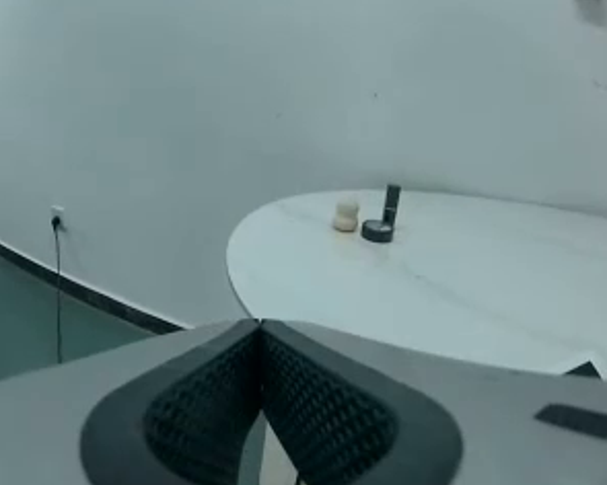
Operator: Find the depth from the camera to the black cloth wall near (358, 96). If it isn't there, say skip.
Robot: skip
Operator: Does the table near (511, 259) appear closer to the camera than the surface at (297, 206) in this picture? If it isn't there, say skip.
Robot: Yes.
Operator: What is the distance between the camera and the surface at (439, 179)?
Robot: 760 mm.
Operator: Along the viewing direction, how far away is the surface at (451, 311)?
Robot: 333 mm.
